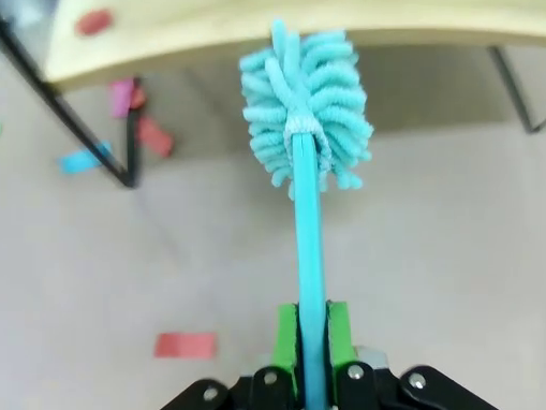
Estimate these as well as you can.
The teal fluffy microfibre duster located at (309, 113) appears at a camera distance of 6.2 inches.
The point at (87, 194) appears at a camera distance of 12.8 inches.
The point at (347, 335) appears at a camera distance of 4.7 inches.
The point at (268, 229) appears at a camera distance of 12.5 inches.
The point at (442, 397) appears at a camera distance of 3.4 inches.
